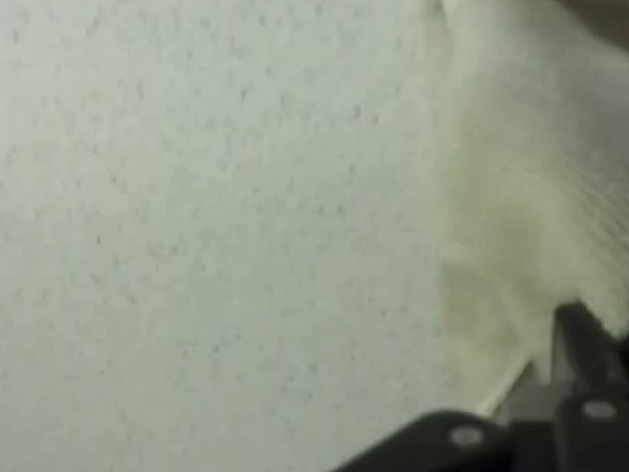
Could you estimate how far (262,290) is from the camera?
38.6 centimetres

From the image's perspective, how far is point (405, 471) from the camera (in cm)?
11.2

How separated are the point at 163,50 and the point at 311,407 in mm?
155

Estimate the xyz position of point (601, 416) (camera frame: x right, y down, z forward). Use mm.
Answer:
(38, 24, 123)

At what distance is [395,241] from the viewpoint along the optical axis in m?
0.354

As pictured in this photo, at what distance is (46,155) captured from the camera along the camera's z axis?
0.397 metres

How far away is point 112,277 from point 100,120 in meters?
0.068

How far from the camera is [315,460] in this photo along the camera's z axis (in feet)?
1.354

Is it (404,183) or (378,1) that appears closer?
(378,1)

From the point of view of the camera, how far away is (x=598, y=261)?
0.513 feet

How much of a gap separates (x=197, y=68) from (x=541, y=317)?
213 millimetres

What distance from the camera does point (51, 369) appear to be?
445mm

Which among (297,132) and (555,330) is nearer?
(555,330)

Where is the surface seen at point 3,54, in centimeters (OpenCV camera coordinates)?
(-11.8, -7.0, 38.4)

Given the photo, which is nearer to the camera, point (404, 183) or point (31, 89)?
point (404, 183)

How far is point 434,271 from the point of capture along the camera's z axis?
352 millimetres

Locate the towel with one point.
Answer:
(595, 115)

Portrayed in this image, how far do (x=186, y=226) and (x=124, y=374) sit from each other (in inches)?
3.36
